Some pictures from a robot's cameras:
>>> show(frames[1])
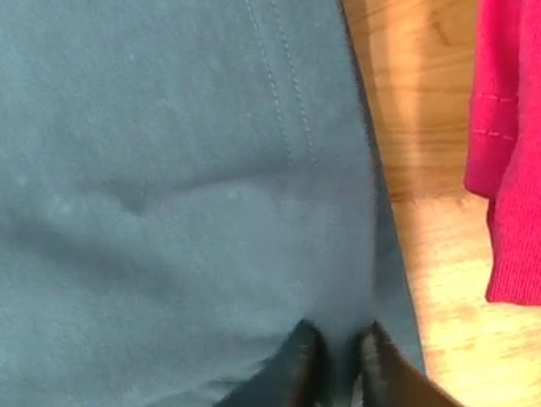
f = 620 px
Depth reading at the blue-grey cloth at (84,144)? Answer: The distance from the camera to the blue-grey cloth at (84,144) comes out to 16.7 centimetres.
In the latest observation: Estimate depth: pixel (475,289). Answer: Pixel (475,289) lies at roughly 16.6 centimetres from the camera.
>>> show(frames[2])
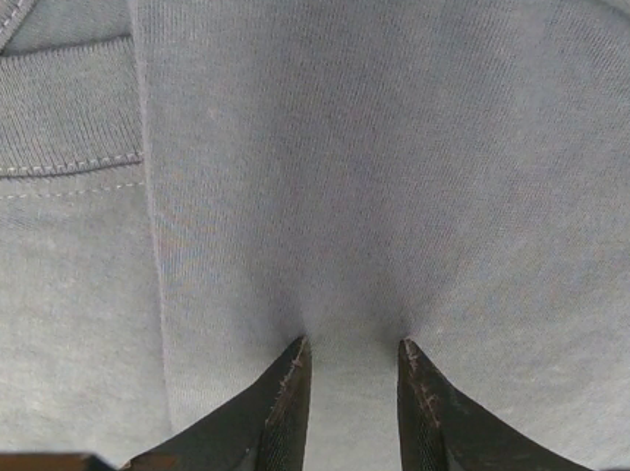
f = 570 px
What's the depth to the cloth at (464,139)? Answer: Seen from the camera, the cloth at (464,139) lies at a depth of 12.2 centimetres.
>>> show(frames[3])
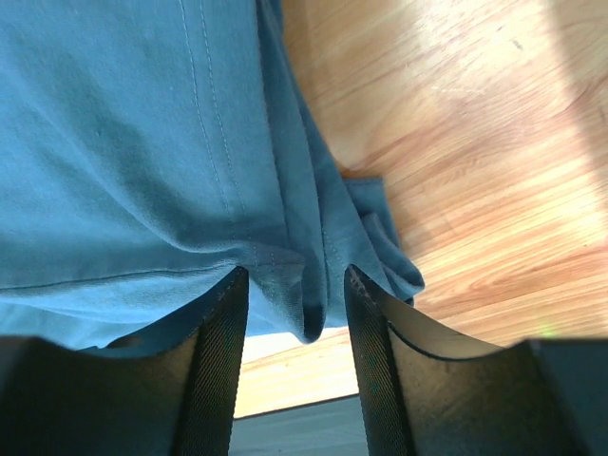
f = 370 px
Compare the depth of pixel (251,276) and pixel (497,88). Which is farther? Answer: Between pixel (497,88) and pixel (251,276), the one that lies farther from the camera is pixel (251,276).
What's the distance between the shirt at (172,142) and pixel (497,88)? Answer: The distance separating the shirt at (172,142) and pixel (497,88) is roughly 11.6 centimetres.
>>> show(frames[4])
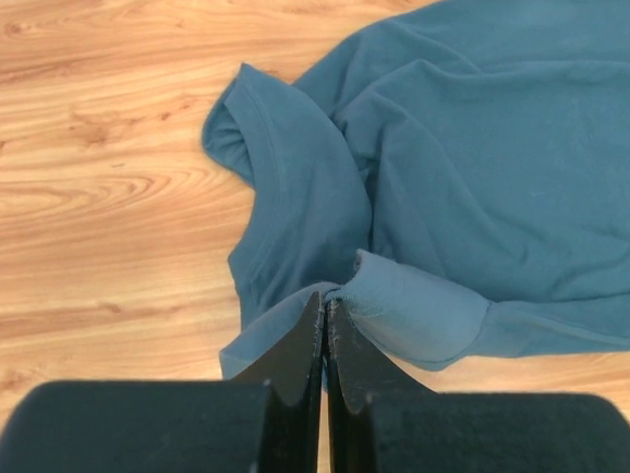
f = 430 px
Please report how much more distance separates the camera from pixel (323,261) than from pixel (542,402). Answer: Measured from the camera, pixel (323,261) sits behind pixel (542,402) by 35.2 centimetres.
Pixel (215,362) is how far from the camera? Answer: The camera sees pixel (215,362) at a depth of 38.2 centimetres.
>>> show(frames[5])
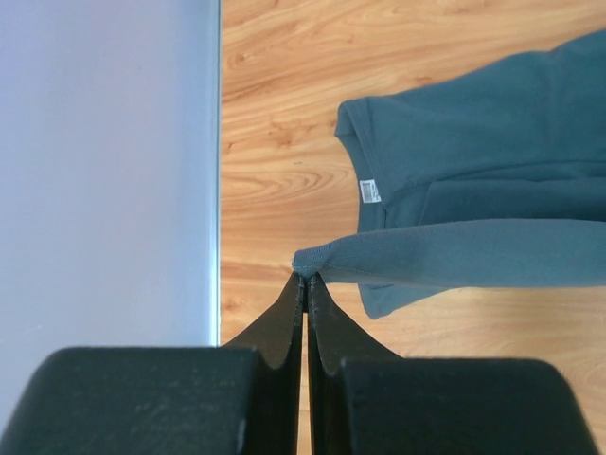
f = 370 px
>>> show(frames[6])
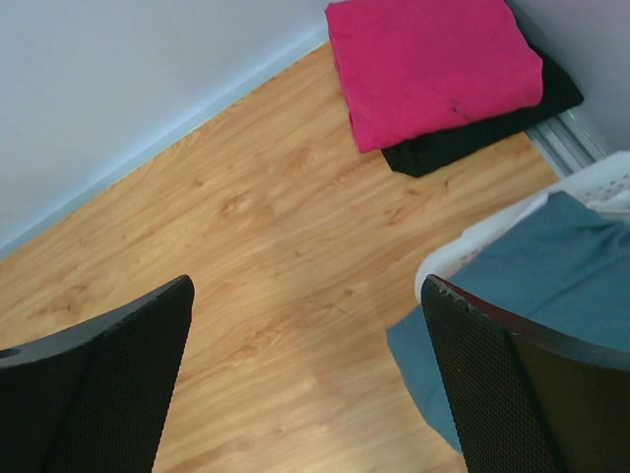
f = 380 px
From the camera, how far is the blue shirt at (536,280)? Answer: The distance between the lens and the blue shirt at (536,280) is 29.6 centimetres.
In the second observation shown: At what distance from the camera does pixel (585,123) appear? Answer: The distance between the lens and pixel (585,123) is 12.0 centimetres.
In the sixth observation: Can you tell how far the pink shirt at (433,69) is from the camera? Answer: Measured from the camera, the pink shirt at (433,69) is 40.0 centimetres away.
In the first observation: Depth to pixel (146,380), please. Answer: The range from the camera to pixel (146,380) is 16.8 centimetres.
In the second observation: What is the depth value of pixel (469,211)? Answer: The camera depth at pixel (469,211) is 13.1 centimetres.
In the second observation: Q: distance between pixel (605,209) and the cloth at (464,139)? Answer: Pixel (605,209) and the cloth at (464,139) are 4.0 centimetres apart.
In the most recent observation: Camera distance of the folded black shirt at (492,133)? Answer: The distance between the lens and the folded black shirt at (492,133) is 42.0 centimetres.
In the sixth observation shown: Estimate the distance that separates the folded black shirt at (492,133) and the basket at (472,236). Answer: From the folded black shirt at (492,133) to the basket at (472,236) it is 15.7 centimetres.
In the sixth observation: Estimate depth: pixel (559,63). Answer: Looking through the camera, pixel (559,63) is about 41.5 centimetres away.
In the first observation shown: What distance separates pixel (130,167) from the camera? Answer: Relative to the camera, pixel (130,167) sits at a depth of 16.6 centimetres.
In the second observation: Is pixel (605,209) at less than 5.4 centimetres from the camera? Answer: No.
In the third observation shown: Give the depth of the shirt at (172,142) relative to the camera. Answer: The estimated depth of the shirt at (172,142) from the camera is 13.6 centimetres.
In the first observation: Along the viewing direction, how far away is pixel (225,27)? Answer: The camera sees pixel (225,27) at a depth of 15.6 centimetres.
